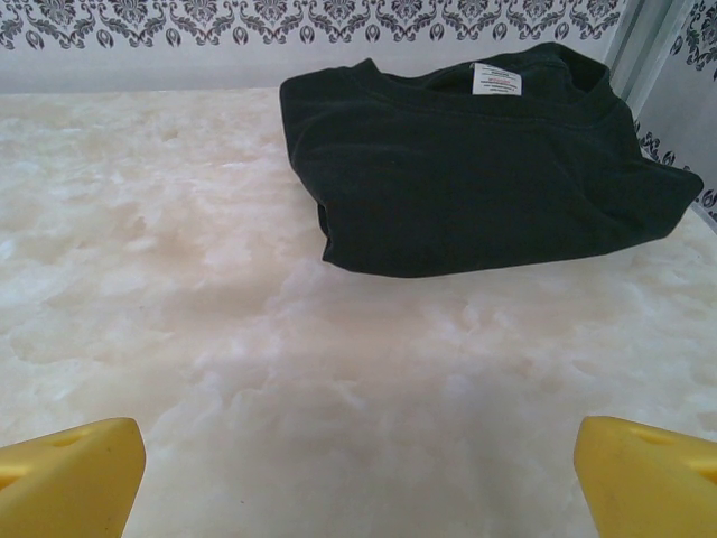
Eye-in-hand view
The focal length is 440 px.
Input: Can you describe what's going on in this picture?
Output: A dark, loosely folded garment with a white label lies on a cream, marbled surface. Behind it is a pale wall with a dark ornamental pattern. Two yellow gripper fingers poke in at the bottom corners.
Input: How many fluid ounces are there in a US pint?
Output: There are 16 US fluid ounces in a US pint.
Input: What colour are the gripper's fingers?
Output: Yellow
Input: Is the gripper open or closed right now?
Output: The gripper is open, with its two fingers spread wide apart.
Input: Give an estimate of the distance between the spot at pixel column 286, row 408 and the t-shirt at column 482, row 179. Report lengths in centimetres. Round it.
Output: ~15 centimetres
